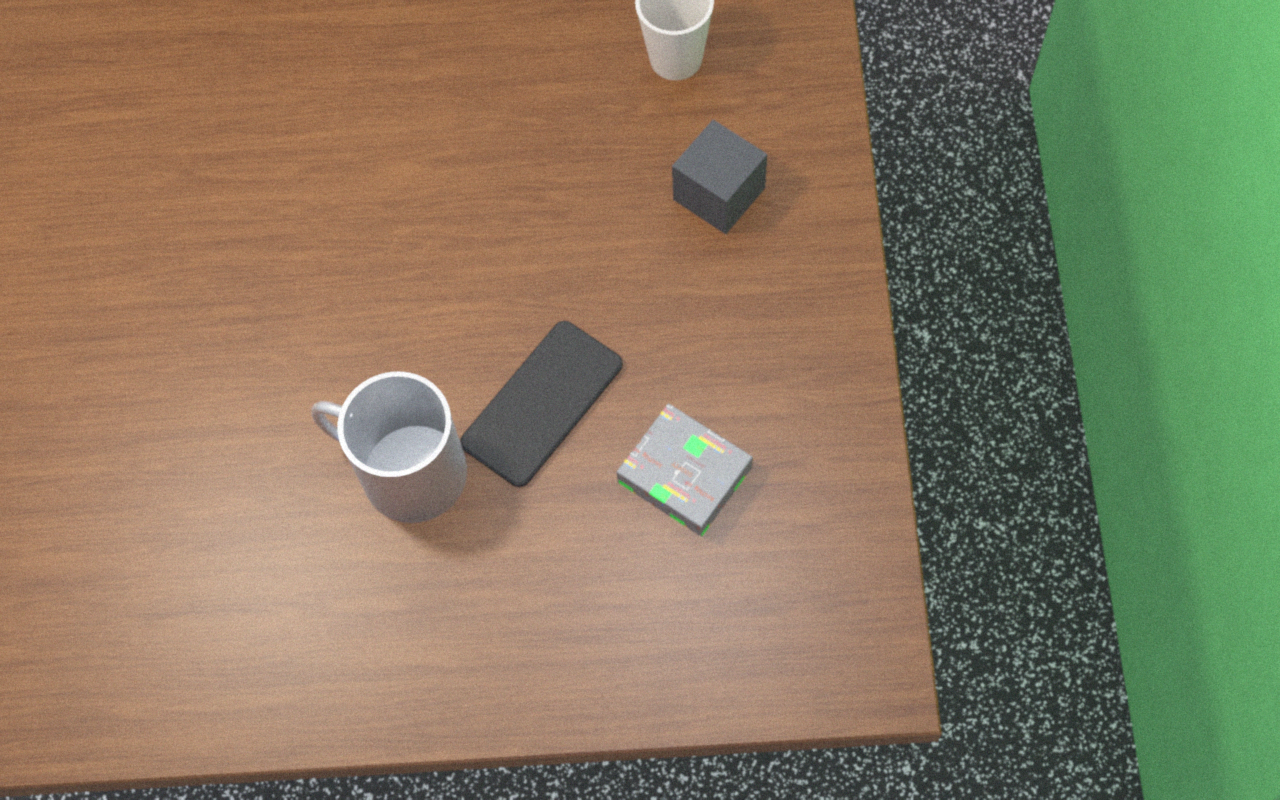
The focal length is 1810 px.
From where the picture was taken, the spot at pixel (1125, 476) is about 2.12 metres away.
The range from the camera to the mug at pixel (399, 441) is 1.49 metres.
For the cup at pixel (676, 46) versus the spot at pixel (882, 162), the deeper object is the spot at pixel (882, 162).
Checking the spot at pixel (880, 182) against the spot at pixel (833, 642), the one with less depth is the spot at pixel (833, 642).
A string stretched from the spot at pixel (833, 642) to the block at pixel (719, 176) would measure 0.40 metres.
By my estimate, the block at pixel (719, 176) is 1.52 metres from the camera.
The phone at pixel (541, 403) and the spot at pixel (880, 182) are 1.09 metres apart.
